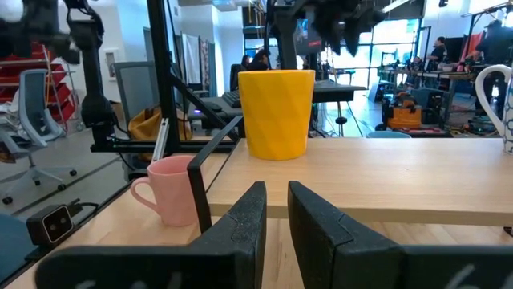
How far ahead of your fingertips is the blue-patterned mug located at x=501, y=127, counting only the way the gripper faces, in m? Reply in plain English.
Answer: 0.187m or so.
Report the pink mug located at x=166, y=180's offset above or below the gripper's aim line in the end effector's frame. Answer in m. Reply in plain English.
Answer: The gripper's vertical error to the pink mug located at x=166, y=180, expressed in its own frame, is 0.137m down.
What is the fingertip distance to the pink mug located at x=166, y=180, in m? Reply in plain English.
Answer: 0.335m.
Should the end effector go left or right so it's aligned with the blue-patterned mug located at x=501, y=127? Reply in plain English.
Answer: right
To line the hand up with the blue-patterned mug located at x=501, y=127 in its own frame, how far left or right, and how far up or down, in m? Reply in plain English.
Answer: The gripper should go 0.267m to the right and 0.028m down.
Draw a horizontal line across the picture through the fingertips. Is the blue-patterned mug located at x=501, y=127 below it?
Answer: No.
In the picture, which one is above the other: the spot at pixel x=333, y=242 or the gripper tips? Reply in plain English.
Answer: The gripper tips appear above the spot at pixel x=333, y=242 in the picture.
